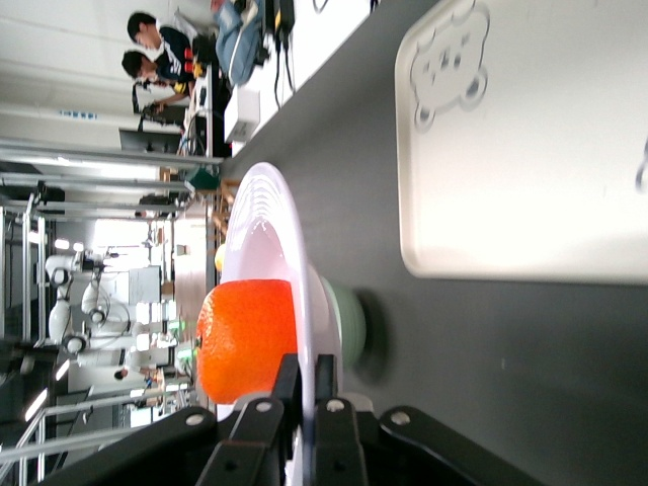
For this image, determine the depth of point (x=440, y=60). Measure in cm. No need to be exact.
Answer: 40 cm
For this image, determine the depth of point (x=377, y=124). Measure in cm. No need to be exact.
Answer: 51 cm
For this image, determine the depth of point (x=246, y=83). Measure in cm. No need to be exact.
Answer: 119 cm
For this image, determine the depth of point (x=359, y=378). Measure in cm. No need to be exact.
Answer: 55 cm
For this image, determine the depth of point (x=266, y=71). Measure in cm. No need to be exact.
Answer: 101 cm
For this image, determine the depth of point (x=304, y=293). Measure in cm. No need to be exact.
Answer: 15 cm
